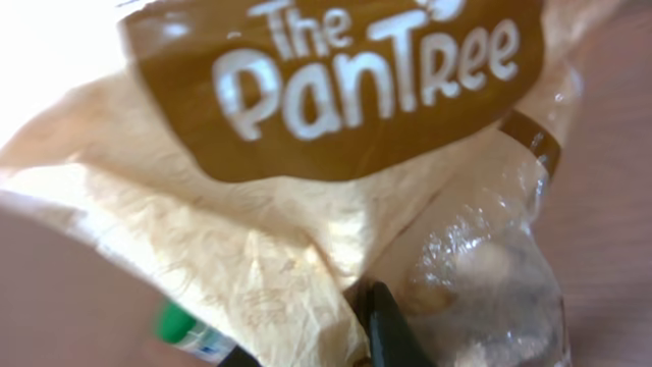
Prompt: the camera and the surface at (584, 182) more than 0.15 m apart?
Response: Yes.

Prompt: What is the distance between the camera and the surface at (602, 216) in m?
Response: 0.240 m.

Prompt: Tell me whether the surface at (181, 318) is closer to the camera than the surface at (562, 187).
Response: No.

